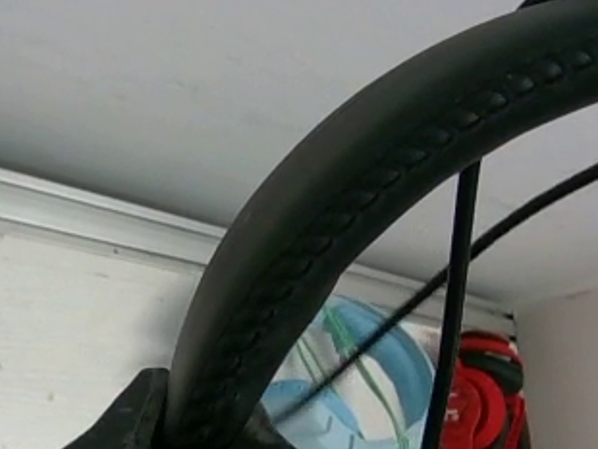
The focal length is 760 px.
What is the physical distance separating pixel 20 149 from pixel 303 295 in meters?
0.521

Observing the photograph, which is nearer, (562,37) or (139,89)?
(562,37)

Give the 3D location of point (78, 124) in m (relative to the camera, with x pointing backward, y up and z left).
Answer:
(-0.550, 0.074, 0.163)

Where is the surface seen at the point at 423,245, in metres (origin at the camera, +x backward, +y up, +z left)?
(-0.827, -0.024, -0.131)

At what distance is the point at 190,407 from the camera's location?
0.101 m

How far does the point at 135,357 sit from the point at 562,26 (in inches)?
20.48

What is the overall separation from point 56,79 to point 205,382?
44.3 centimetres

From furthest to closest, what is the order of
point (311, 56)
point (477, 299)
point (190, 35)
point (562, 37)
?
point (477, 299)
point (311, 56)
point (190, 35)
point (562, 37)

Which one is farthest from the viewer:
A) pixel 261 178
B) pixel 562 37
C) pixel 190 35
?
pixel 261 178

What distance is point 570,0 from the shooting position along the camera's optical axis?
10.3 cm

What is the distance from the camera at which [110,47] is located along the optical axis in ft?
1.559

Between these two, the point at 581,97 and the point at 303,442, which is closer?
the point at 581,97

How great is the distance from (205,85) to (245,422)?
0.442 meters

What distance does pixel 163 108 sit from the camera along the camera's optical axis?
21.45 inches

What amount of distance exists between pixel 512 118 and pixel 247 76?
43.4 centimetres

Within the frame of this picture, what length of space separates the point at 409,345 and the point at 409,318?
17.7 cm

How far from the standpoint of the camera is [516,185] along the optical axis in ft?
2.351

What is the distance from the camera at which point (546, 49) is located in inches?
3.87

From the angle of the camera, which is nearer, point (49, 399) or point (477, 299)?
point (49, 399)

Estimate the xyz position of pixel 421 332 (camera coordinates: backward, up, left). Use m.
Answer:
(-0.858, -0.122, -0.136)

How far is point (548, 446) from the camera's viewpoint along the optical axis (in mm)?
1005

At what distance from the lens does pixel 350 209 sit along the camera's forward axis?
0.098 metres

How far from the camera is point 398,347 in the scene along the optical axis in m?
0.683
